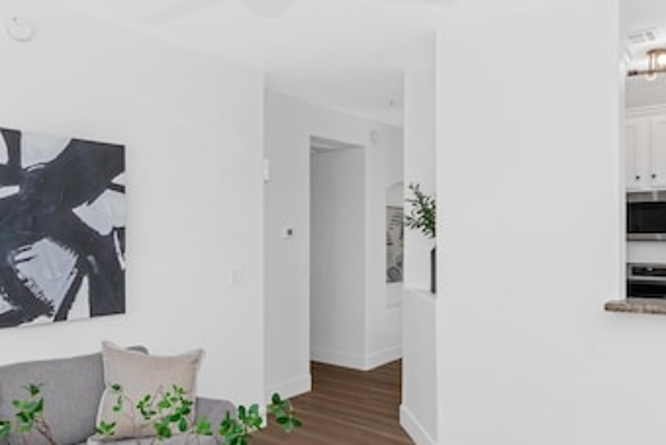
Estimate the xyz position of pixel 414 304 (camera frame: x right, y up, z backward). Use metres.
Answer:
(0.57, -0.59, -3.94)

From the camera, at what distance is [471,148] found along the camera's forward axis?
3.35m

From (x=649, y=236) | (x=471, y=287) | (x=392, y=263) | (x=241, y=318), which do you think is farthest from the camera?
(x=392, y=263)

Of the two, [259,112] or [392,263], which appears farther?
[392,263]

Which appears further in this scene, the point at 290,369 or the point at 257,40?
the point at 290,369

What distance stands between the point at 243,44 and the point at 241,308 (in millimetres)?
1796

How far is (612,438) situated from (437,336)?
1054 millimetres

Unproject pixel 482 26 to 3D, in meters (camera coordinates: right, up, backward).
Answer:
(0.84, 1.09, -3.33)

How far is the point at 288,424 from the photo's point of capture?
1.33 meters

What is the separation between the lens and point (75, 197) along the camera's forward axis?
3.02m

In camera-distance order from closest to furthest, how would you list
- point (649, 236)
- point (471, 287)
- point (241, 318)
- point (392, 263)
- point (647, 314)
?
point (647, 314)
point (471, 287)
point (241, 318)
point (649, 236)
point (392, 263)

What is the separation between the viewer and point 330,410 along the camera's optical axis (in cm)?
447

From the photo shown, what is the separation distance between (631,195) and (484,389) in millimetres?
2672

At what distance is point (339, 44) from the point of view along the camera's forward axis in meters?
3.72

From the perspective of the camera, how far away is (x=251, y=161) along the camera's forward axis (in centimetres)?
414

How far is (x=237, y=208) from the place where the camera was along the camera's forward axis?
4.01 meters

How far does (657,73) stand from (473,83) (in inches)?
56.5

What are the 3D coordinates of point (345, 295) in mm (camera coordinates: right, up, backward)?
(130, -812, -6128)

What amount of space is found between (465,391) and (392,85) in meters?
2.54

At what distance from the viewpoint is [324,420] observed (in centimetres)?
422

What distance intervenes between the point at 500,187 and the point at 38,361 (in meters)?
2.58

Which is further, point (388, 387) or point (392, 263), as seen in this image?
point (392, 263)

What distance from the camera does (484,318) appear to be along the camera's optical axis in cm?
324
